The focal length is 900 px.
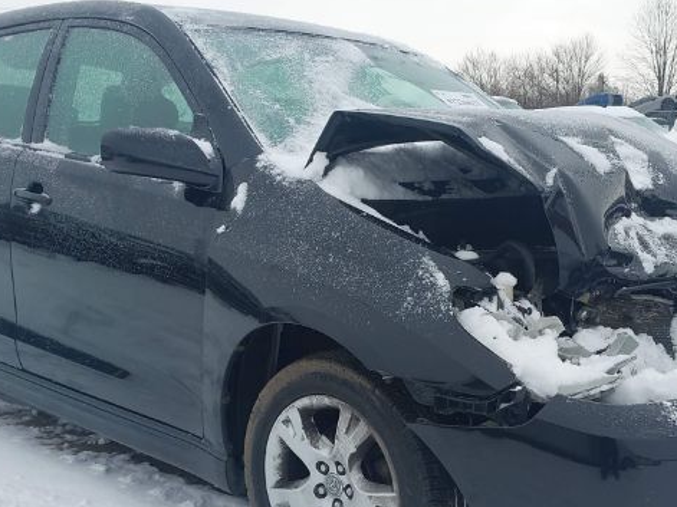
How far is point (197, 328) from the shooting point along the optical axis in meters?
2.69

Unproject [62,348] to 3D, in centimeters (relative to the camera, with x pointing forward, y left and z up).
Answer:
(321, 97, -34)

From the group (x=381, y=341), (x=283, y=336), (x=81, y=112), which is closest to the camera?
(x=381, y=341)

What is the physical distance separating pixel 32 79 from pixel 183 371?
4.88 ft

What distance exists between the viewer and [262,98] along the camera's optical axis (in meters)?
2.93

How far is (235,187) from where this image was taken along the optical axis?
8.73 ft

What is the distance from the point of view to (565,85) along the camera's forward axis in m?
63.9

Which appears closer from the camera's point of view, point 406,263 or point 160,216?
point 406,263

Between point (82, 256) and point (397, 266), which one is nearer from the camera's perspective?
point (397, 266)

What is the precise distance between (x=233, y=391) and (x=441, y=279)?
805mm

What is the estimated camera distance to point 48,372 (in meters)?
3.32

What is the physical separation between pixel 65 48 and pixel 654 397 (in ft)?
8.19

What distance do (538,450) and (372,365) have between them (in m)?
0.46

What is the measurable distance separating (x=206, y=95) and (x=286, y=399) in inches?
39.6

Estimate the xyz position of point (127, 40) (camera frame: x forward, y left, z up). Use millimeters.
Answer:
(3199, 716, 721)

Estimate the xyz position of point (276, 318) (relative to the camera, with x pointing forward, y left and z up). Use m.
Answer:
(2.46, 0.17, -0.18)

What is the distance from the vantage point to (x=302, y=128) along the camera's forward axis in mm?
2871

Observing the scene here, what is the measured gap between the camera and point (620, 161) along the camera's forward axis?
9.18 ft

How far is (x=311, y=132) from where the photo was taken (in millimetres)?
2862

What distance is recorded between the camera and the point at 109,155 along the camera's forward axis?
2782 mm

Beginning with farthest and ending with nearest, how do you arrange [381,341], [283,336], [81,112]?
[81,112], [283,336], [381,341]

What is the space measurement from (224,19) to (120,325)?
117cm

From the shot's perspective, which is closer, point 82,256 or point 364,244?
point 364,244
